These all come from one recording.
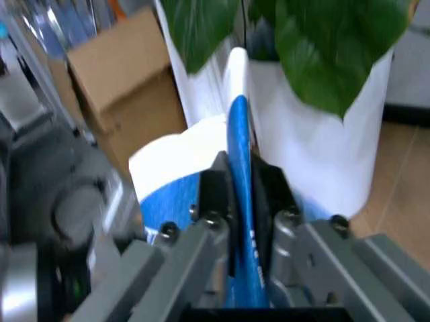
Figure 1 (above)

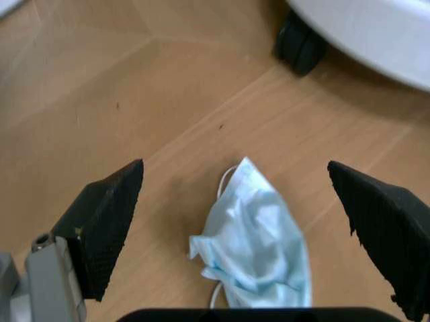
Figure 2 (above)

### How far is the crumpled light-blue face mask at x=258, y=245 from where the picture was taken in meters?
Depth: 0.185 metres.

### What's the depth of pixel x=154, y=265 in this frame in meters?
Around 0.204 metres.

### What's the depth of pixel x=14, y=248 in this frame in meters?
The camera is 0.221 metres from pixel x=14, y=248.

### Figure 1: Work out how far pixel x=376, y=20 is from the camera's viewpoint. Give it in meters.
Approximately 0.281 metres.

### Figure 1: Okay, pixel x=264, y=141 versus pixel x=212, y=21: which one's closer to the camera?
That's pixel x=212, y=21.

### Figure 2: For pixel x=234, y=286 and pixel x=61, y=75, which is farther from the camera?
The more distant is pixel x=61, y=75.

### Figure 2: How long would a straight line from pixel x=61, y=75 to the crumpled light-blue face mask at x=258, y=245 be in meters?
Roughly 0.316 metres in a straight line.

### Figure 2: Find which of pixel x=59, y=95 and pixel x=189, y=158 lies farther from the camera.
Pixel x=59, y=95.

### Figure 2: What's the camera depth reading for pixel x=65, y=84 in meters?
Around 0.299 metres.

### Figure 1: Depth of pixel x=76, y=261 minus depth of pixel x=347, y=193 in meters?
Something like -0.339 metres.

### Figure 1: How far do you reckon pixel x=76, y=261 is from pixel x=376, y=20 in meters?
Approximately 0.448 metres.

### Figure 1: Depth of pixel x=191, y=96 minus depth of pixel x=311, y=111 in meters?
About 0.359 metres further away.

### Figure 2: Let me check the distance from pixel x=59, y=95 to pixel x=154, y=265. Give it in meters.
Roughly 0.227 metres.

